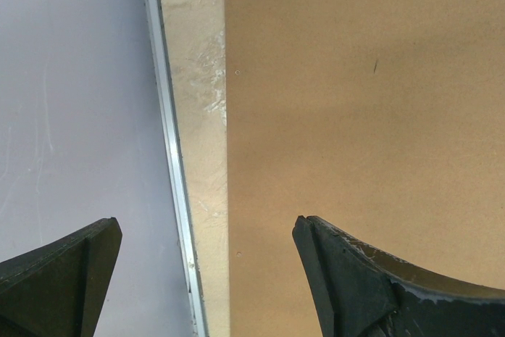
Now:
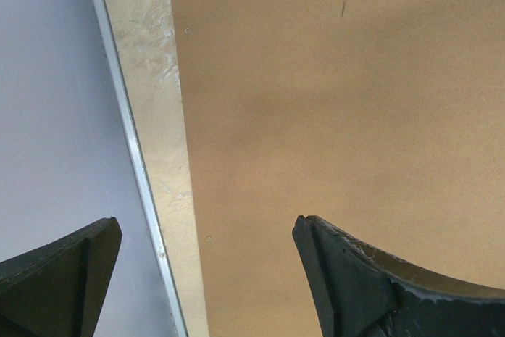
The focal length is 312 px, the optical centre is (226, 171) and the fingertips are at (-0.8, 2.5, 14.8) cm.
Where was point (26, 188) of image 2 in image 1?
[89, 198]
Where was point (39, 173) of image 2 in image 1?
[99, 186]
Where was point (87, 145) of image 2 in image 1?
[135, 162]
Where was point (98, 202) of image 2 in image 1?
[141, 214]
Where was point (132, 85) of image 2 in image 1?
[182, 114]
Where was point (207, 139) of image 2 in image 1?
[246, 167]
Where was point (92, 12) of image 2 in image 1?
[148, 45]
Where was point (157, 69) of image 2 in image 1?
[206, 102]
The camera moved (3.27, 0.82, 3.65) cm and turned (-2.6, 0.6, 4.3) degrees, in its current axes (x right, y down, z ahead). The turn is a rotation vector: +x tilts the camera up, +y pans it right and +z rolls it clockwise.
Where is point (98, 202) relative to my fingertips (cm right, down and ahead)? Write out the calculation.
Match in image 1: (141, 214)
Lens distortion: small
With the camera's turn undone = (141, 214) rotated by (2.6, -0.6, -4.3) degrees = (141, 206)
Disparity in x = 141 - 98 = 43 px
Pixels from centre = 141 - 226 = -85 px
Depth = (focal length × move right - pixels from centre × move ahead) / disparity = (312 × 3.27 - (-85) × 3.65) / 43 = (1020.24 - (-310.25)) / 43 = 1330.49 / 43 = 30.9 cm
Right of the camera = (x - centre x) × depth / focal length = (98 - 226) × 30.9 / 312 = -12.7 cm
Down from the camera = (y - centre y) × depth / focal length = (202 - 171) × 30.9 / 312 = 3.1 cm
Offset = (right, down, depth) - fingertips = (-12.7, 3.1, 30.9) - (-0.8, 2.5, 14.8) = (-11.9, 0.6, 16.1) cm
Would the fingertips close on that exact spot? no
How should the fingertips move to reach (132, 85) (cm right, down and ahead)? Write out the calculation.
Match in image 1: (182, 114)
Lens distortion: small
With the camera's turn undone = (182, 114) rotated by (2.6, -0.6, -4.3) degrees = (174, 103)
Disparity in x = 174 - 132 = 42 px
Pixels from centre = 174 - 226 = -52 px
Depth = (focal length × move right - pixels from centre × move ahead) / disparity = (312 × 3.27 - (-52) × 3.65) / 42 = (1020.24 - (-189.8)) / 42 = 1210.04 / 42 = 28.8 cm
Right of the camera = (x - centre x) × depth / focal length = (132 - 226) × 28.8 / 312 = -8.7 cm
Down from the camera = (y - centre y) × depth / focal length = (85 - 171) × 28.8 / 312 = -7.9 cm
Offset = (right, down, depth) - fingertips = (-8.7, -7.9, 28.8) - (-0.8, 2.5, 14.8) = (-7.9, -10.4, 14.0) cm
Would the fingertips close on that exact spot? no
